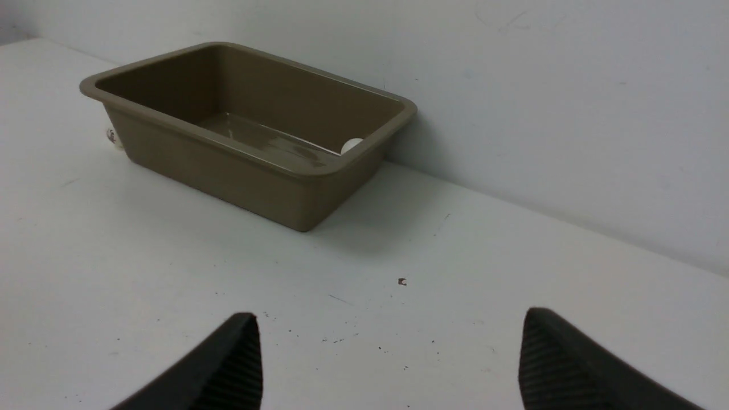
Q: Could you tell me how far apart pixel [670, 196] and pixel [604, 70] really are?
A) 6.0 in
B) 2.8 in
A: A
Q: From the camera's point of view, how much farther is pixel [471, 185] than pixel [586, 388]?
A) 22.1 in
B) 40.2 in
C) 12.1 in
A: A
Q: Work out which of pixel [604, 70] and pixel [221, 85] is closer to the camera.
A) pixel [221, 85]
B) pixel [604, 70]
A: B
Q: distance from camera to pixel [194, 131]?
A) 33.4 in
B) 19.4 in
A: B
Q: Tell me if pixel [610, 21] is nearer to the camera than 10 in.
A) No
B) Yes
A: A
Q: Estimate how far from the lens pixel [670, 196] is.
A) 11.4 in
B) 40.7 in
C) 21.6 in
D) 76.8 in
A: C
